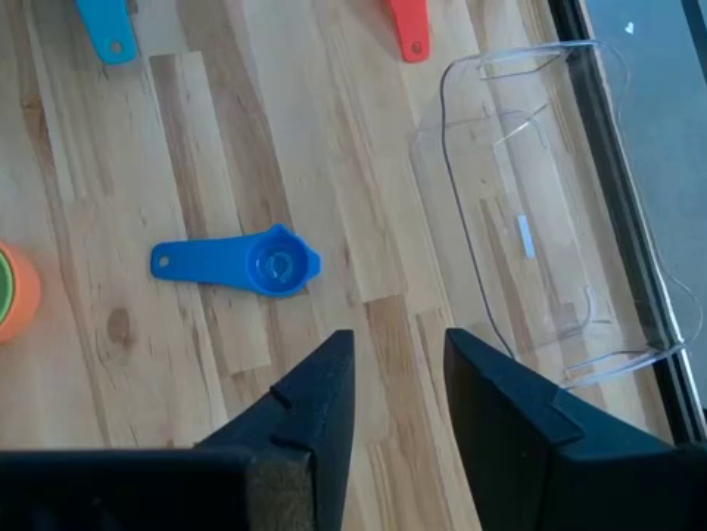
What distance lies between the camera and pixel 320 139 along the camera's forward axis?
0.434 meters

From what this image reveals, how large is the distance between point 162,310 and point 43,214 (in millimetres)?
120

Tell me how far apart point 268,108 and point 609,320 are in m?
0.386

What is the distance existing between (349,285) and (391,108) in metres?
0.173

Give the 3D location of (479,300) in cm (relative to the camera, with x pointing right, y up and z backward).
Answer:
(11.8, -3.2, -44.6)

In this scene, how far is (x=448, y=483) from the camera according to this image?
419 mm

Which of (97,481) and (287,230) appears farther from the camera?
(287,230)

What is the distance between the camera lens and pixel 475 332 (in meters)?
0.441

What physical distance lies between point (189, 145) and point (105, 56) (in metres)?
0.092

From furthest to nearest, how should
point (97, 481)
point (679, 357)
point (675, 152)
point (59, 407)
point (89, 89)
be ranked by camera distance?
point (675, 152)
point (679, 357)
point (89, 89)
point (59, 407)
point (97, 481)

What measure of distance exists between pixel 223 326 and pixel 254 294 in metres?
0.037

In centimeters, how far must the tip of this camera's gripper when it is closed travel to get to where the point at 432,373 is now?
33.4

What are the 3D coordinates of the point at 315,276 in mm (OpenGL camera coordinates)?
(-31, -9, -395)

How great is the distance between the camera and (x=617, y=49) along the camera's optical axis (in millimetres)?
1600

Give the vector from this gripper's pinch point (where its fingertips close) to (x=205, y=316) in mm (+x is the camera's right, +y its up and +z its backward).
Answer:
(-134, -23, -286)

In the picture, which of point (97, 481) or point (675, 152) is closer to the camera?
point (97, 481)

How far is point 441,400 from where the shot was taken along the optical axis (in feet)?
1.401

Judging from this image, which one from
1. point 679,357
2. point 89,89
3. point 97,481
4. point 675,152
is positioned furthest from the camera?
point 675,152

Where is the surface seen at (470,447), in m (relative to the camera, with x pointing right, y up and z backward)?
(0.022, -0.034, -0.088)

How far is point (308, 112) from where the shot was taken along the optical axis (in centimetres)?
43.5

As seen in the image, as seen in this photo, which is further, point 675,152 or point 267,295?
point 675,152

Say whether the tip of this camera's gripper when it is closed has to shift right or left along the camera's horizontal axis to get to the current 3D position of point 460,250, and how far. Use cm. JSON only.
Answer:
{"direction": "right", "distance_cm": 8.8}

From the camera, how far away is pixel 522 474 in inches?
2.62

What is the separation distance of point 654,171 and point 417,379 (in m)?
1.538

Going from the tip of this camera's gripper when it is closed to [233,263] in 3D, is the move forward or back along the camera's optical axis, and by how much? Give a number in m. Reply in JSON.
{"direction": "forward", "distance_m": 0.275}

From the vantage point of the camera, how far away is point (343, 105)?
0.443 m

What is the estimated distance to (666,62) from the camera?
164.0 cm
